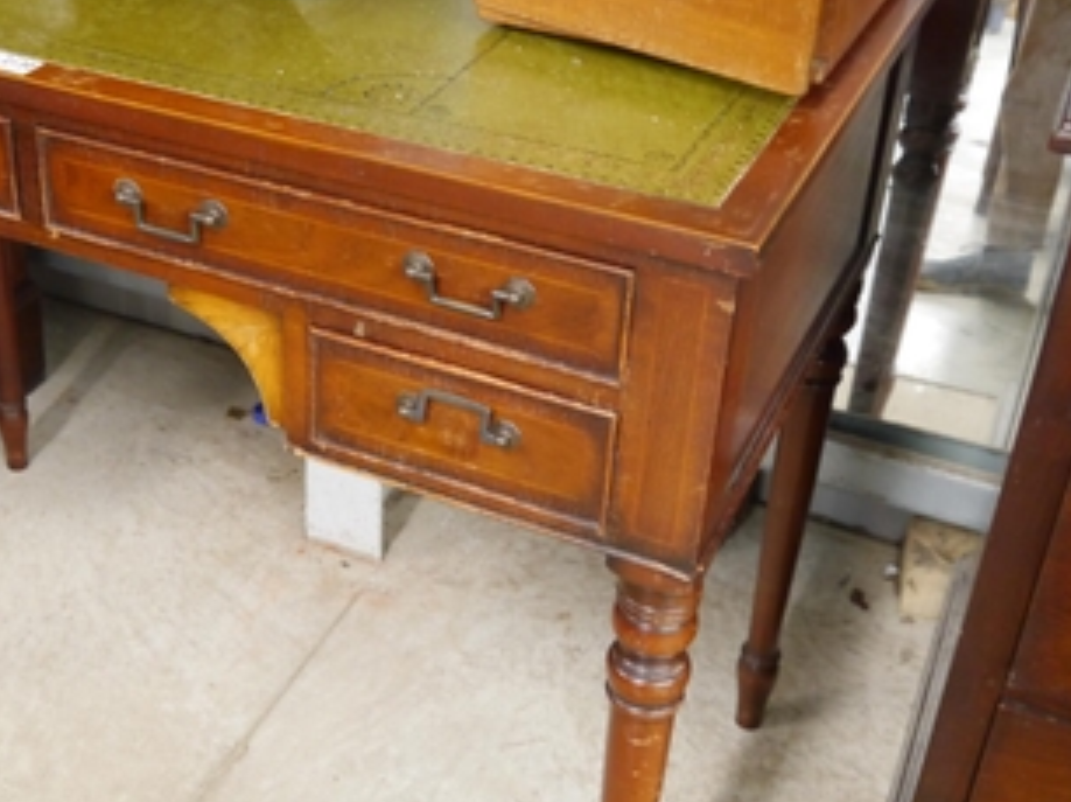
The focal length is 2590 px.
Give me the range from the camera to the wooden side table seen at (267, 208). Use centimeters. Its depth is about 196.8 centimeters.
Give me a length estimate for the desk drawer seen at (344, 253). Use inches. I'd put the desk drawer seen at (344, 253) at 17.8 inches.
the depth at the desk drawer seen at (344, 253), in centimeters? Around 195.4 centimeters.
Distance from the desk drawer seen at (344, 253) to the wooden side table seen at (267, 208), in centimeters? My estimate is 7.0 centimeters.
